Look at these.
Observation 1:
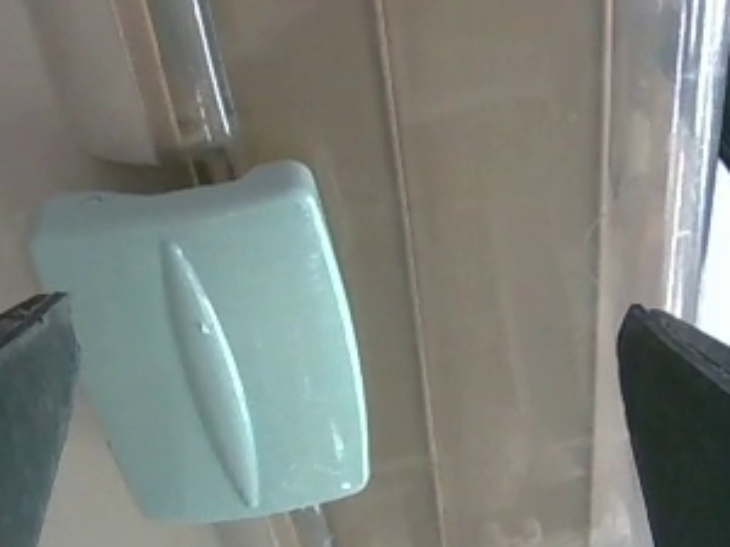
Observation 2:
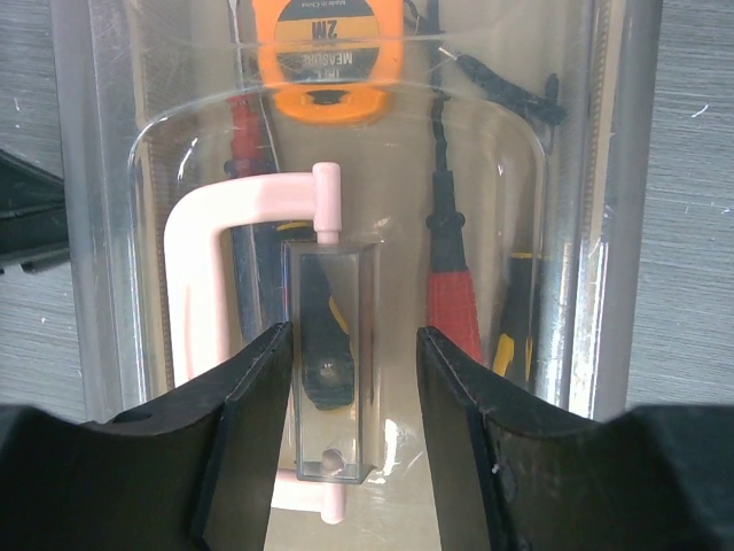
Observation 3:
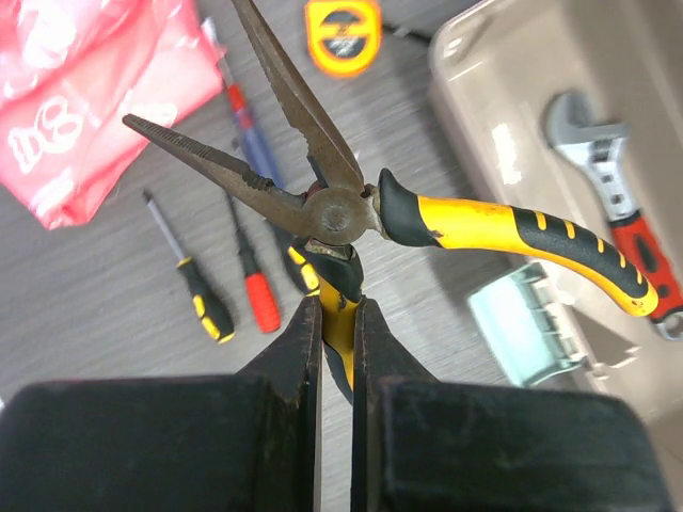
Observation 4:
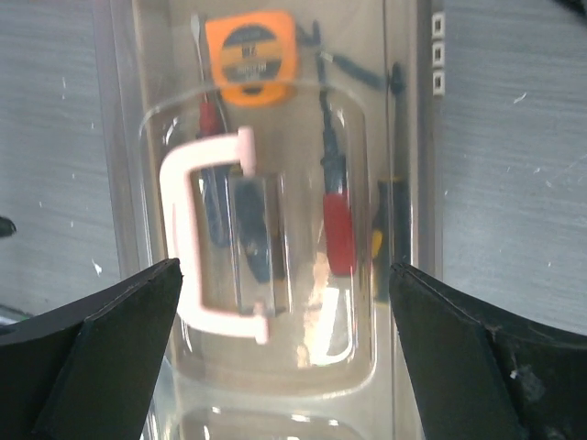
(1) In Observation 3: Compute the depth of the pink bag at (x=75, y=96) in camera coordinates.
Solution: approximately 34.0 cm
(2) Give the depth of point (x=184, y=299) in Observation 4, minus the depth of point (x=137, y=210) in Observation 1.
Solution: 4.7 cm
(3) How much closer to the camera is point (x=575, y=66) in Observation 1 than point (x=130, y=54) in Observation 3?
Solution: 16.1 cm
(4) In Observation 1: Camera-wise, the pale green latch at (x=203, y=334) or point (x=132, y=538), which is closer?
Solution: the pale green latch at (x=203, y=334)
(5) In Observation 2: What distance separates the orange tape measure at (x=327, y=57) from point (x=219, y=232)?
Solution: approximately 8.1 cm
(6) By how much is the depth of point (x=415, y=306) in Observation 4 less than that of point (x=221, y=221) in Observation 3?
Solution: 27.5 cm
